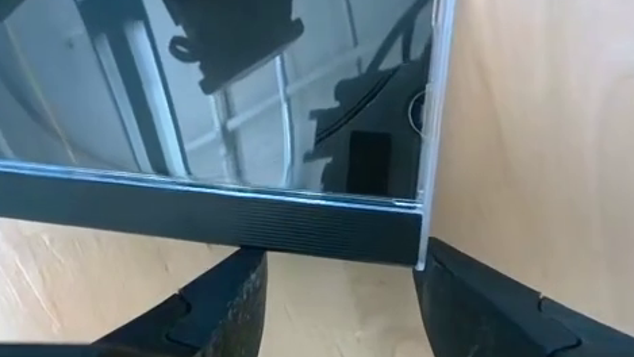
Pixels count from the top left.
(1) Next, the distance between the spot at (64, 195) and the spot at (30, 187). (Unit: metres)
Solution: It comes to 0.009 meters.
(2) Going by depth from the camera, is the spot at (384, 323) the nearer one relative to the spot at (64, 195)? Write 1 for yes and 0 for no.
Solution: 0
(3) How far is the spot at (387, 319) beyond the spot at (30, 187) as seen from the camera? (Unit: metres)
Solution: Around 0.021 meters, I think.
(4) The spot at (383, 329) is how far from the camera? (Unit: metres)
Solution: 0.124 meters or so.
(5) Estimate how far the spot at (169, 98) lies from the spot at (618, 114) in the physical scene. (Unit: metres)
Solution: approx 0.108 meters
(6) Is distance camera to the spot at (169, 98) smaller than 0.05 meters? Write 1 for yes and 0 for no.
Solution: 0
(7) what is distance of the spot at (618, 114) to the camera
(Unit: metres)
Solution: Its depth is about 0.110 meters.
